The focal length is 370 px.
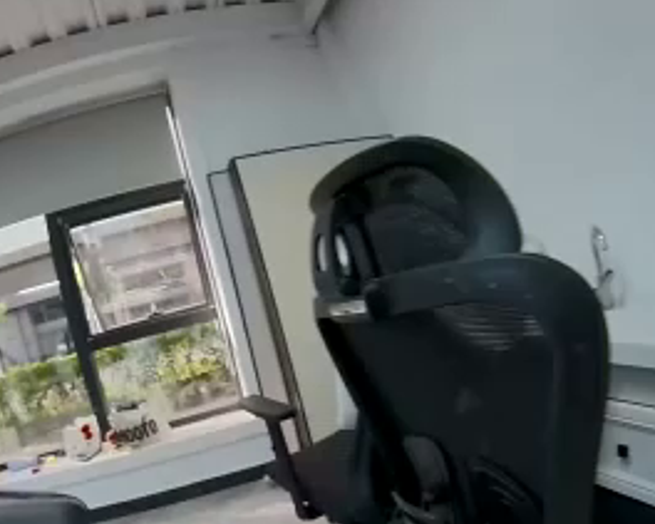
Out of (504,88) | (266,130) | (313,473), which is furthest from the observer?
(266,130)

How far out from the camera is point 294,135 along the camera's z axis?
6.551 ft

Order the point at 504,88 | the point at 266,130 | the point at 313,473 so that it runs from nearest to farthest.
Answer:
the point at 313,473 < the point at 504,88 < the point at 266,130

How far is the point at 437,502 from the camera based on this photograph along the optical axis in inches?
21.04

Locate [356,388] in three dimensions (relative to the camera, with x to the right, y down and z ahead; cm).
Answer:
(5.7, 22.5, 65.8)

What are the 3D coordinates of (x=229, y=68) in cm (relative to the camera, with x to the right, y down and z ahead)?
(-48.3, -106.4, 194.7)

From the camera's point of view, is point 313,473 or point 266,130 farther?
point 266,130

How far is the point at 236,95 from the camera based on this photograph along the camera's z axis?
1.936m

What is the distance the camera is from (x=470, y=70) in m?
1.426

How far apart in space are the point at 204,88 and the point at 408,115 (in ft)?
3.356

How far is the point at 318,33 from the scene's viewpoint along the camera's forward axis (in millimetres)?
2199

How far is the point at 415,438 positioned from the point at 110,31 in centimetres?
222.6

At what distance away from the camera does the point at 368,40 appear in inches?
73.61

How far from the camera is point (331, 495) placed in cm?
88.9

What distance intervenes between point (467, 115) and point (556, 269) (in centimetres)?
138.0

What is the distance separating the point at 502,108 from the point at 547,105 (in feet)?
0.596

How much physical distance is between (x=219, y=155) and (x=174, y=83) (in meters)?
0.472

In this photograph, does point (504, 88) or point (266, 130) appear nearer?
point (504, 88)

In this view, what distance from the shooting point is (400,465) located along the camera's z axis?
0.626m

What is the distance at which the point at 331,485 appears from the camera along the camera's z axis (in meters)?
0.921

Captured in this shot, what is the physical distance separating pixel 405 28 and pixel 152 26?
1234 millimetres

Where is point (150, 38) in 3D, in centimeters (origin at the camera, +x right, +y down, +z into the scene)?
(-84.0, -119.6, 172.4)
